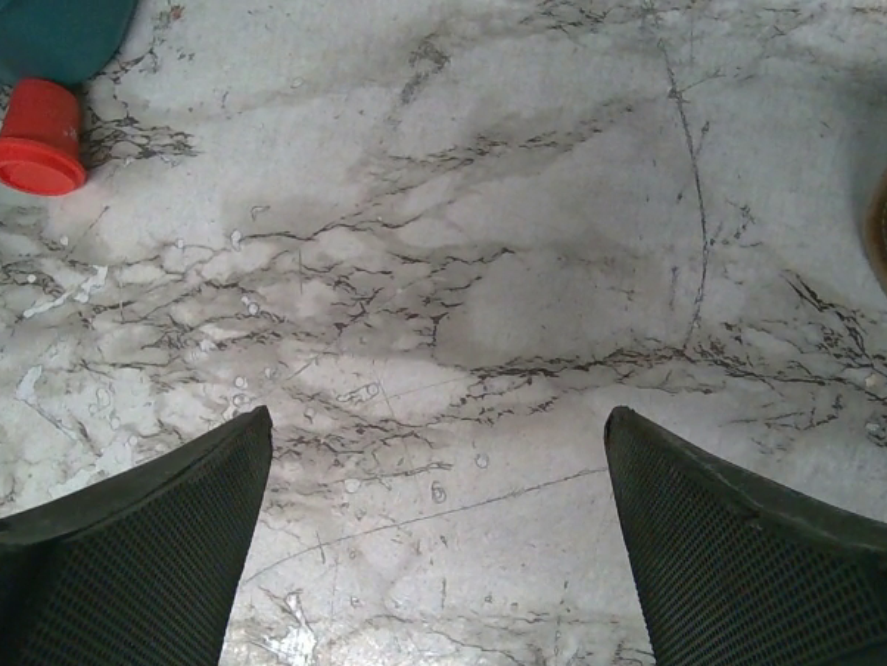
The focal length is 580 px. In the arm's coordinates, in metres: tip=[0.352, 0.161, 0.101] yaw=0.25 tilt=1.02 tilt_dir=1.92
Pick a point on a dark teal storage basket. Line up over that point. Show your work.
Dark teal storage basket: pixel (55, 40)
Going straight down, the gripper lands at: (466, 429)
Error right in the picture ≈ -0.166 m
Error up in the picture ≈ 0.159 m
Picture right, in the arm's axes = (cos(yaw), sin(yaw)) = (cos(0.25), sin(0.25)) = (0.969, 0.247)
Picture up, in the arm's axes = (-sin(yaw), cos(yaw)) = (-0.247, 0.969)
Move = error right × picture right + error up × picture up = -0.166 × (0.969, 0.247) + 0.159 × (-0.247, 0.969) = (-0.200, 0.113) m
Goal = tip + move = (0.352, 0.161) + (-0.200, 0.113) = (0.152, 0.274) m
Distance to move = √((-0.200)² + 0.113²) = 0.230 m
Lined up before the move (within 0.02 m)? 0.230 ≥ 0.02, so no
